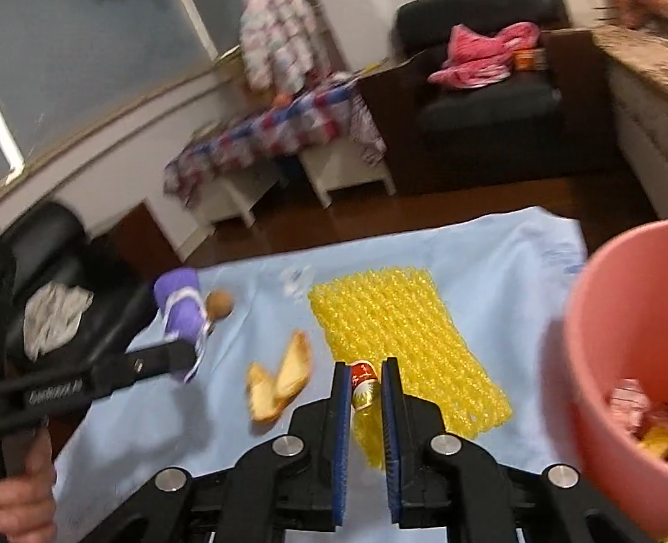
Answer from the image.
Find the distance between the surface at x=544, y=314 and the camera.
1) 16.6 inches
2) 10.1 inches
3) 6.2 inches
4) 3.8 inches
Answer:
2
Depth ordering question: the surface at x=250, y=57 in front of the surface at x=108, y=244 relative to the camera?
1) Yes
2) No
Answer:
2
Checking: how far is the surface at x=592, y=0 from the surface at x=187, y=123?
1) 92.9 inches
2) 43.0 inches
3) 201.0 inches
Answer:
1
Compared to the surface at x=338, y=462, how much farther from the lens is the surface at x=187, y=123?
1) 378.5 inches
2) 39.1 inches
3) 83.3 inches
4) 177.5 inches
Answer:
3
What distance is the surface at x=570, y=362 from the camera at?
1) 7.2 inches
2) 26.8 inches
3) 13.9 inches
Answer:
1
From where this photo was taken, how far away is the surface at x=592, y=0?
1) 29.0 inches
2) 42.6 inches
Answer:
2
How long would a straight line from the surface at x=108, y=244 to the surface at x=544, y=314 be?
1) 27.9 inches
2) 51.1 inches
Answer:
2
